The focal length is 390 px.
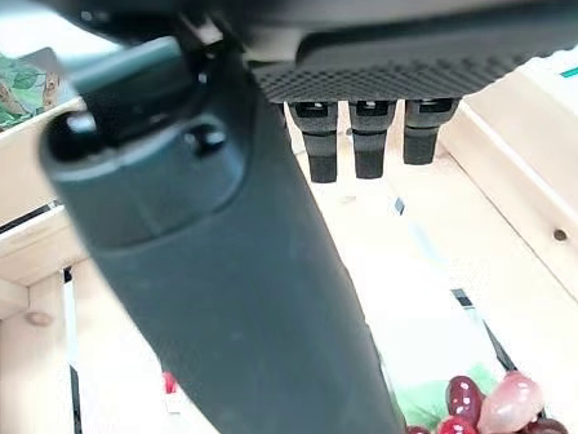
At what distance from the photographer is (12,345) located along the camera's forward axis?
29.9 cm

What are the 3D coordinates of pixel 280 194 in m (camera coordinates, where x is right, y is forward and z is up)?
(-0.001, 0.063, 0.004)

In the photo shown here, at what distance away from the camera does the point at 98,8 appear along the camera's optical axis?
1.99 inches

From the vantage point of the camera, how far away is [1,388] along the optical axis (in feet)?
0.932

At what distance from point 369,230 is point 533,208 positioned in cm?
9.8

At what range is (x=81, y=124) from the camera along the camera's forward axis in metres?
0.057

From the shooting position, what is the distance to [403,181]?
0.268m

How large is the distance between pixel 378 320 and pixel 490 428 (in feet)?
0.260

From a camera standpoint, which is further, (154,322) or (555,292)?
(555,292)

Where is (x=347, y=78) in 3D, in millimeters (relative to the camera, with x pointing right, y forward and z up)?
(11, 72, 26)

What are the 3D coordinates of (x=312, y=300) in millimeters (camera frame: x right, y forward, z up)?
(4, 70, -15)

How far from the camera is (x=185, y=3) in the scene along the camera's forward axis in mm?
49

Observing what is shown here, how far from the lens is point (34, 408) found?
0.270 metres

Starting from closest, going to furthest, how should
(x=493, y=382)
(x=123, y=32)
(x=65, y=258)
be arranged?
(x=123, y=32), (x=493, y=382), (x=65, y=258)

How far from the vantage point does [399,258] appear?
242mm

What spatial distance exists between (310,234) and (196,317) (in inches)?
0.89

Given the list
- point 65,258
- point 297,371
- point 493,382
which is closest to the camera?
point 297,371

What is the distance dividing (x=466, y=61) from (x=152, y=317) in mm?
65

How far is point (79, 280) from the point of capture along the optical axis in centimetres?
30.8

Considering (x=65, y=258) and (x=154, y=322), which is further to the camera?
(x=65, y=258)

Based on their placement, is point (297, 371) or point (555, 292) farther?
point (555, 292)

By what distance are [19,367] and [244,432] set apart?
0.914 ft
